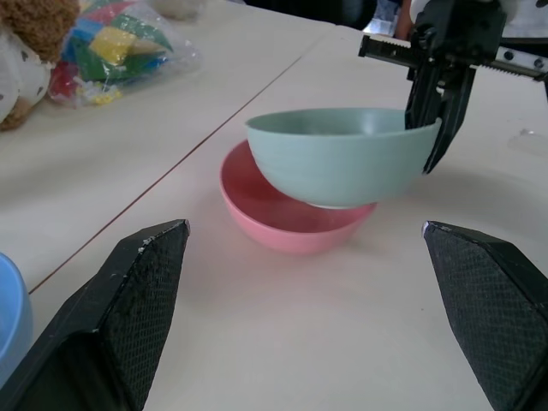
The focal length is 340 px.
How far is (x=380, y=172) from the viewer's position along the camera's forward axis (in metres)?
0.181

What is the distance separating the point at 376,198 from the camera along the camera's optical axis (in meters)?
0.196

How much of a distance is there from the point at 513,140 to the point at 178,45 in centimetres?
43.5

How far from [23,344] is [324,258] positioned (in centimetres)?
18.8

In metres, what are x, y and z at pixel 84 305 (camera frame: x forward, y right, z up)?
(0.059, -0.033, -0.017)

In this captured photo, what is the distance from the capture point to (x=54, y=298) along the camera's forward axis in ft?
0.737

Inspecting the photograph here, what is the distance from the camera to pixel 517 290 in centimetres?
6.3

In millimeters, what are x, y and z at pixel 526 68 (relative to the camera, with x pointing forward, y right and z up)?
(202, 153, 83)

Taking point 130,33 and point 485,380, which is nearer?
point 485,380

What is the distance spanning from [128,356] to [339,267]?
0.673ft

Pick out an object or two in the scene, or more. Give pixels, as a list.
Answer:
- pink bowl (271,214)

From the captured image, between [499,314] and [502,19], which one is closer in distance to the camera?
[499,314]

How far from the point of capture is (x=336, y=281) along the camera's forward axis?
24.4 centimetres

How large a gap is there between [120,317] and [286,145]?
134mm

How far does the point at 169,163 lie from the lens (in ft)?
1.074

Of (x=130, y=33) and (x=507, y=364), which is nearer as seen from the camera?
(x=507, y=364)

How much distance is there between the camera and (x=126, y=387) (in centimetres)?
6.2

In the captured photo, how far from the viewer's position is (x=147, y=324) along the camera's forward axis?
0.070 meters
